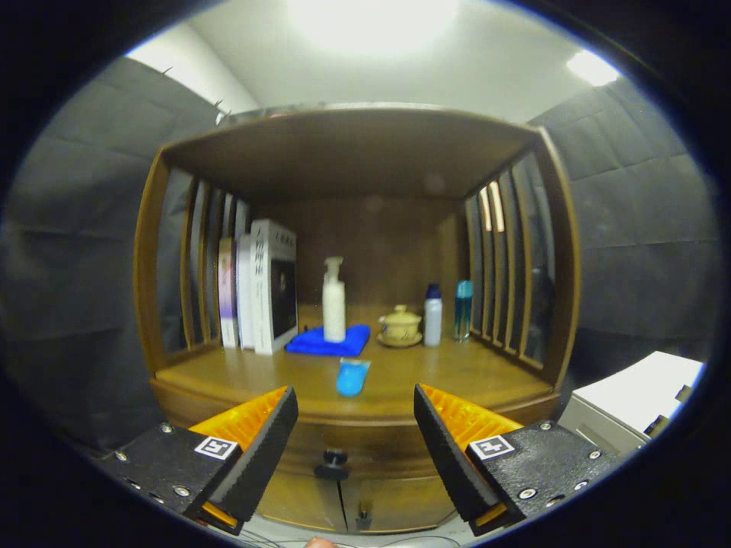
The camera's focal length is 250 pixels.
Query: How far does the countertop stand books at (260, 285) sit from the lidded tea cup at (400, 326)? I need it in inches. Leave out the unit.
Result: 10.3
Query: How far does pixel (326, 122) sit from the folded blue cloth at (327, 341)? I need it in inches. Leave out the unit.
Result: 15.4
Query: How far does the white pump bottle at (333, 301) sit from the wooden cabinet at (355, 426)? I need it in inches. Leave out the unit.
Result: 11.4
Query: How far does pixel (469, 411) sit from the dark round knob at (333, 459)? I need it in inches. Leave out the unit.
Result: 7.7
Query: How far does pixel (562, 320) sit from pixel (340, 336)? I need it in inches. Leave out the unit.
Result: 14.8
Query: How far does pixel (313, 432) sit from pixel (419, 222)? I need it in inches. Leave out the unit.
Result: 20.5
